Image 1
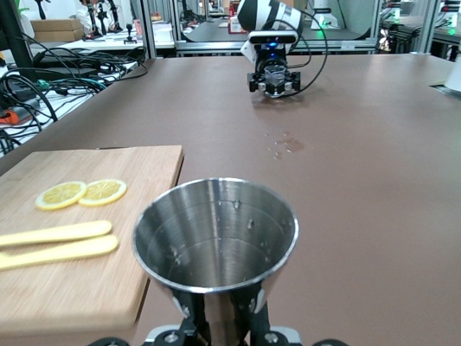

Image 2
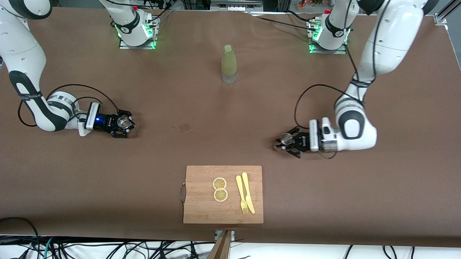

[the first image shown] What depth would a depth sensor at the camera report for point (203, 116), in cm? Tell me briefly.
The distance between the lens and point (203, 116) is 73.7 centimeters.

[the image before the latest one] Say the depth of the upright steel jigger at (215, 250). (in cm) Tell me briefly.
The upright steel jigger at (215, 250) sits 13.1 centimeters from the camera.

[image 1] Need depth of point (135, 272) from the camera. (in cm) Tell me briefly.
Point (135, 272) appears at a camera distance of 29.3 centimeters.

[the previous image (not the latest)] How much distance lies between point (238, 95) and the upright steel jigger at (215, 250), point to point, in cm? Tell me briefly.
Measured point to point, point (238, 95) and the upright steel jigger at (215, 250) are 79.2 centimeters apart.

